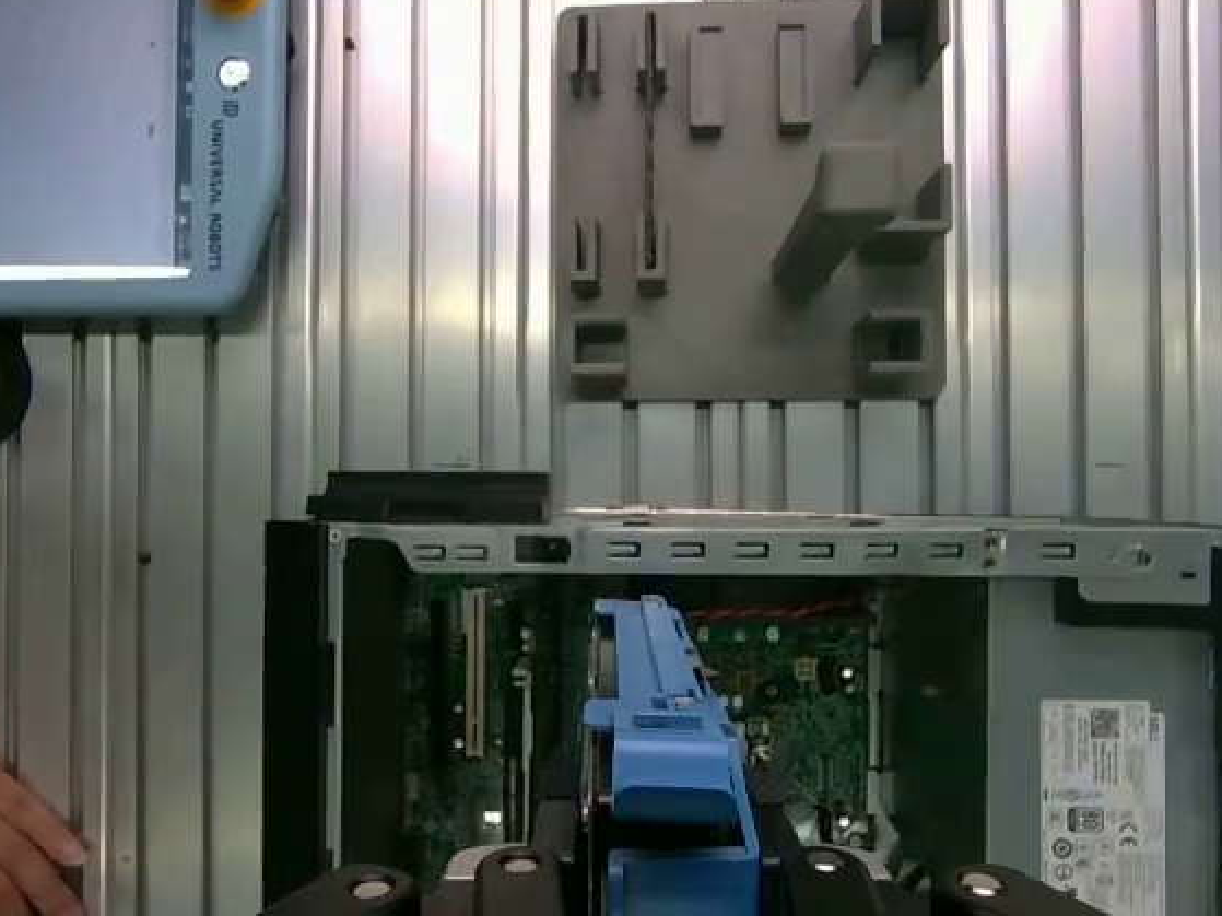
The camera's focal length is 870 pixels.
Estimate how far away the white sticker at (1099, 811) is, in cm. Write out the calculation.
True span ≈ 4.3 cm
Edges: (1041, 811), (1166, 811)
Apparent span = 1166 - 1041 = 125 px
Distance = focal length × true span / apparent span = 870 × 4.3 / 125 = 29.9 cm
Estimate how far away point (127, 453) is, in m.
0.496
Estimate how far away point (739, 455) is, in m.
0.470
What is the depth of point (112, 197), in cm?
46.2
